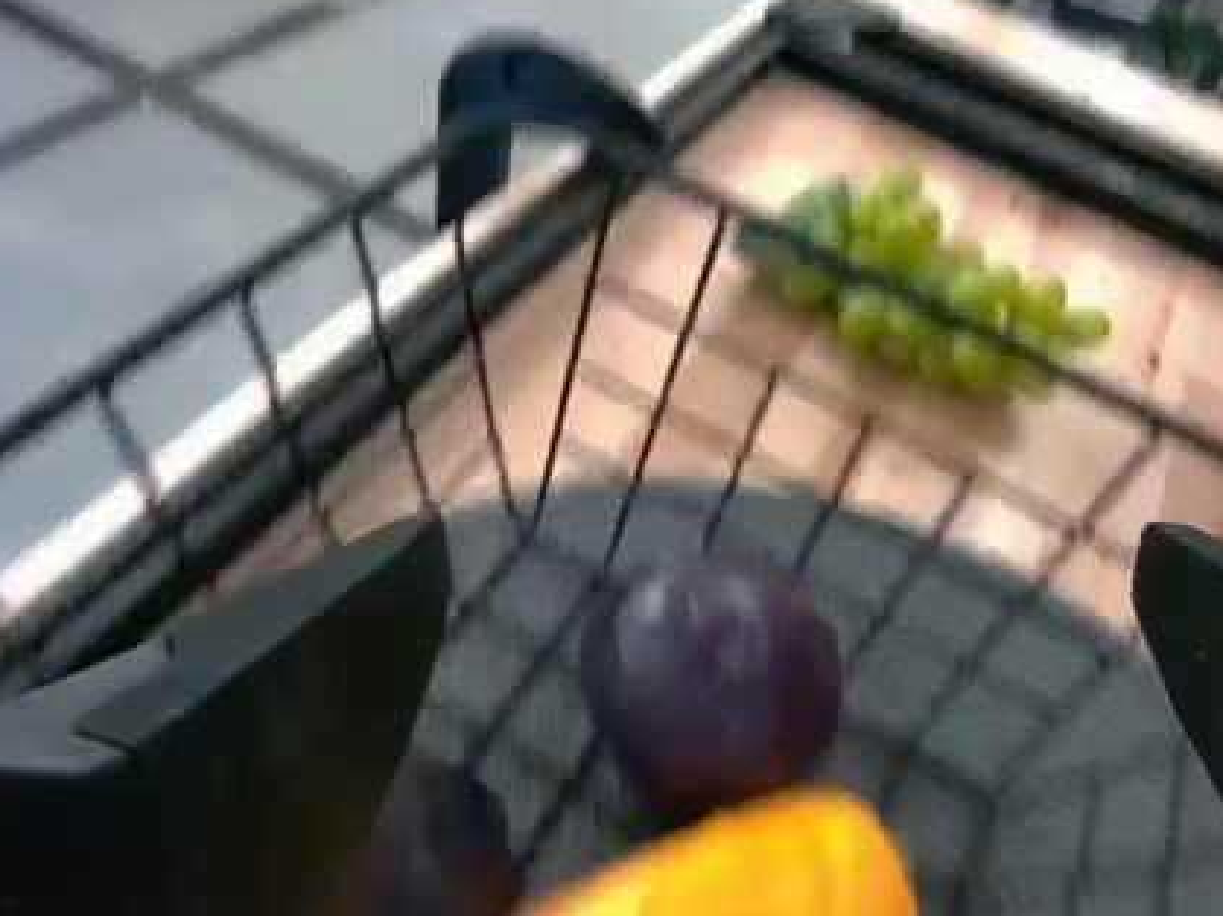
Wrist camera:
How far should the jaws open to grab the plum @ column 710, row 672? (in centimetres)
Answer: ~5.7 centimetres
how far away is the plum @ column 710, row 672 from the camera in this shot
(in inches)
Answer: ~7.9 inches
